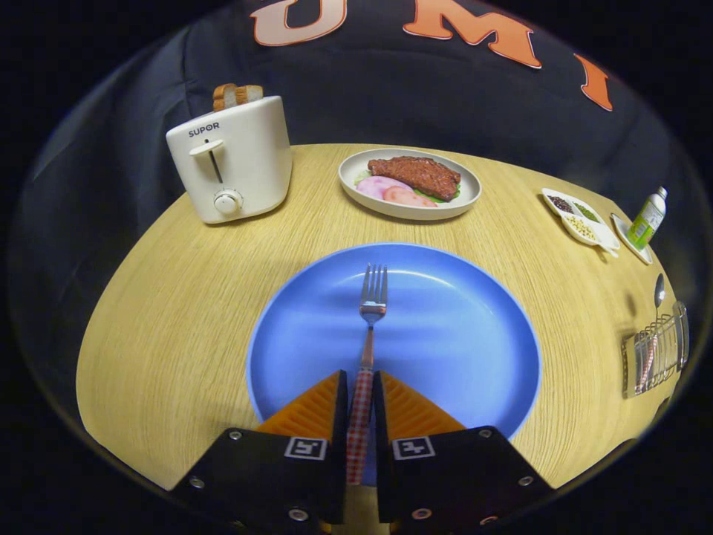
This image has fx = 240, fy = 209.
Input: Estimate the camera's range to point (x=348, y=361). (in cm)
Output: 15.9 centimeters.
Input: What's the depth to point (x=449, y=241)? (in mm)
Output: 256 millimeters.
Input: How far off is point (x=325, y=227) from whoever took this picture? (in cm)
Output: 27.5 centimeters.
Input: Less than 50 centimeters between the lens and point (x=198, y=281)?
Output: Yes.
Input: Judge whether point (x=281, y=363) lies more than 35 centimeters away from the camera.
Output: No.
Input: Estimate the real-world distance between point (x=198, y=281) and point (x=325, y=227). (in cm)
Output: 15.9 centimeters.
